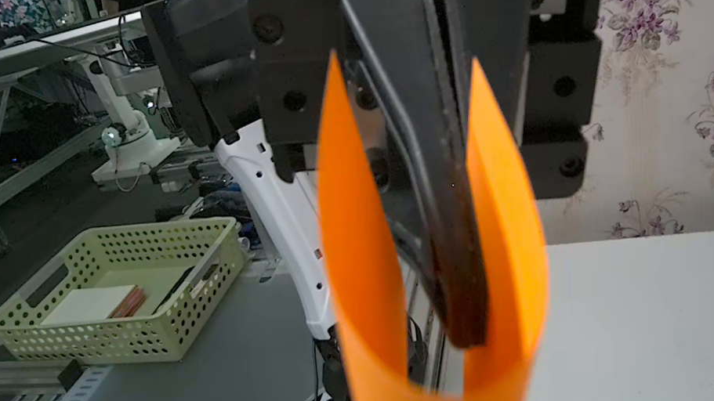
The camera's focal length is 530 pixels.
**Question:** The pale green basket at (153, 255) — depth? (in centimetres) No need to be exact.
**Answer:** The distance between the lens and the pale green basket at (153, 255) is 89 centimetres.

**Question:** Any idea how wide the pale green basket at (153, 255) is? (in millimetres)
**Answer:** The pale green basket at (153, 255) has a width of 319 millimetres.

